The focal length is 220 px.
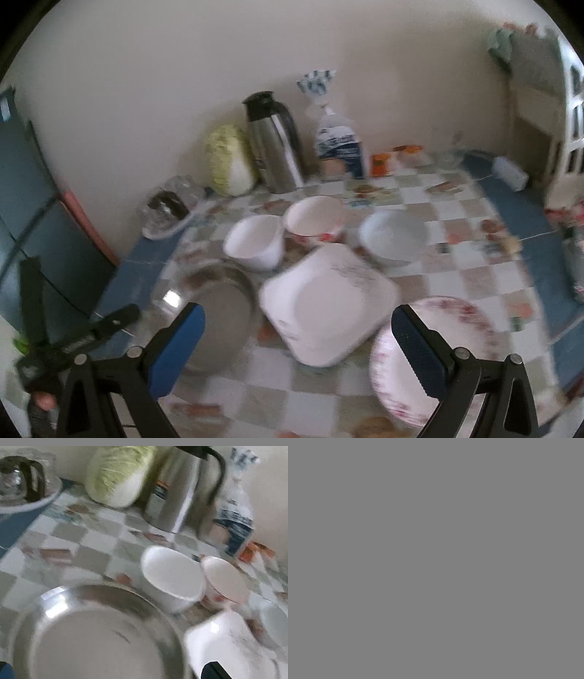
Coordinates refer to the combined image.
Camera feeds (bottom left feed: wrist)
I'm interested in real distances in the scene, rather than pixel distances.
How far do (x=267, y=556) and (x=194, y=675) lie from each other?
52.0cm

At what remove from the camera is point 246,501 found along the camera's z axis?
0.54m

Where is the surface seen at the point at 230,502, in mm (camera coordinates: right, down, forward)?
(227, -161, 528)

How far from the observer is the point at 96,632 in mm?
293

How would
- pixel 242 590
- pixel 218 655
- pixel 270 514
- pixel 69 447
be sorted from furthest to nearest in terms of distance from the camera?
pixel 270 514 > pixel 69 447 > pixel 242 590 > pixel 218 655

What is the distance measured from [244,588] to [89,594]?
0.30 meters

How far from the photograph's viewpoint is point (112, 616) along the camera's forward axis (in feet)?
1.06

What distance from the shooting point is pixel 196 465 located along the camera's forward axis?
48.4 cm

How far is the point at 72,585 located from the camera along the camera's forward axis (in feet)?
1.00

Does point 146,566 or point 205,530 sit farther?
point 205,530

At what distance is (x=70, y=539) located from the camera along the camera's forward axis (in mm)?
424

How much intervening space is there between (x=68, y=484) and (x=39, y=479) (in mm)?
177

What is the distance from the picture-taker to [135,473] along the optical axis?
1.614 ft

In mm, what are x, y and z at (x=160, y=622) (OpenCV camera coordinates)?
(26, 88, 318)

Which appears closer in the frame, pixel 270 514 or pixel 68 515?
pixel 68 515

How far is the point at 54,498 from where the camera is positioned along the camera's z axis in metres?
0.53

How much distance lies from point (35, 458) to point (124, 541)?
0.35 m
